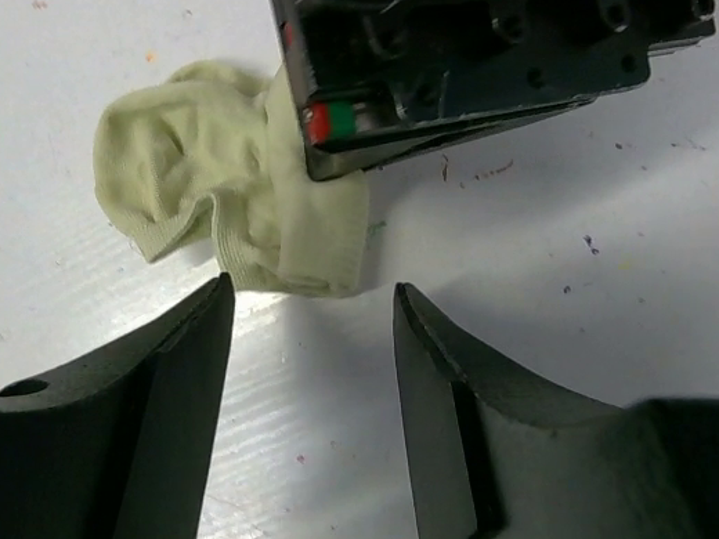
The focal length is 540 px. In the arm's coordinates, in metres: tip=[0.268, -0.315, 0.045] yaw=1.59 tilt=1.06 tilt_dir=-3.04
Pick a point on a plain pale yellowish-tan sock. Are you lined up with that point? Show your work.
Plain pale yellowish-tan sock: at (199, 155)
Where the gripper would land if lowered vertically: (325, 296)
Gap right in the picture: about -0.043 m
Gap up in the picture: about 0.046 m
Picture right, in the arm's axes = (cos(yaw), sin(yaw)) = (cos(1.59), sin(1.59)) = (-0.019, 1.000)
Picture up, in the arm's axes = (-sin(yaw), cos(yaw)) = (-1.000, -0.019)
Move = gap right * picture right + gap up * picture up = -0.043 * (-0.019, 1.000) + 0.046 * (-1.000, -0.019) = (-0.045, -0.044) m
Target = tip + move = (0.268, -0.315) + (-0.045, -0.044) = (0.223, -0.359) m
Length of the move = sqrt((-0.045)^2 + (-0.044)^2) = 0.063 m
Lined up (within 0.02 m)? 0.063 >= 0.02, so no
